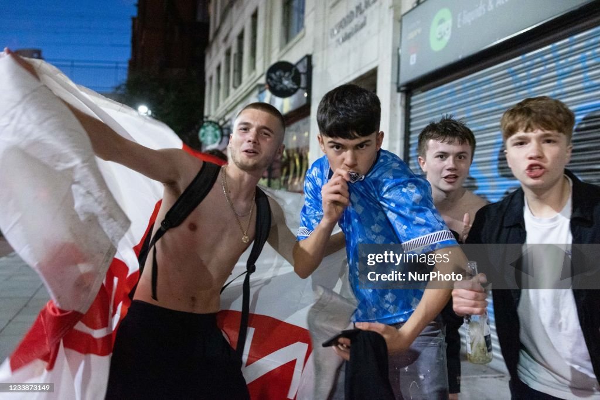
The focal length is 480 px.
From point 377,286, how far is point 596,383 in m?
0.95

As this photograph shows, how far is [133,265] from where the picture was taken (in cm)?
273

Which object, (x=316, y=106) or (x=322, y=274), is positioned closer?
(x=322, y=274)

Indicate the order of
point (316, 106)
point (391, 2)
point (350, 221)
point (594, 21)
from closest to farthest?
point (350, 221)
point (594, 21)
point (391, 2)
point (316, 106)

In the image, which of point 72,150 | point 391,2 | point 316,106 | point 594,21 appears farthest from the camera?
point 316,106

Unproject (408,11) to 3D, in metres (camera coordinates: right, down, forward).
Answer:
(1.66, -2.87, 7.38)

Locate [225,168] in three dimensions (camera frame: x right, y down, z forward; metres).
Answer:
(-0.41, -0.18, 2.71)

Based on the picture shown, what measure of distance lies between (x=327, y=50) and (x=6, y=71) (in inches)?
384

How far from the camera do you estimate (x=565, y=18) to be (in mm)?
4531

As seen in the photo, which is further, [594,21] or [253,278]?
[594,21]

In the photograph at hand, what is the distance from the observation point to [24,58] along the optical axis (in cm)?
198

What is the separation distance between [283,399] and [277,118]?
5.28 feet

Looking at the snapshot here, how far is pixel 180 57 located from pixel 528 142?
4107cm

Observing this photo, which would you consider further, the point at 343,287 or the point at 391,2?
the point at 391,2

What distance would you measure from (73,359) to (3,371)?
0.98 ft

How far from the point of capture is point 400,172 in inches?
74.7

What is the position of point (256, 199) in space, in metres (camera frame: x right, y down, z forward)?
(-0.25, 0.00, 2.73)

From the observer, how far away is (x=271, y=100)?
14.9 m

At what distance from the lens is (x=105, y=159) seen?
2041mm

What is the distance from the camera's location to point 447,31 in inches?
249

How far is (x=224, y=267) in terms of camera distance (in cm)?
261

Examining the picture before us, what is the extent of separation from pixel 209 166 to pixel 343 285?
976 mm

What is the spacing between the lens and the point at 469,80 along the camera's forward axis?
613 centimetres
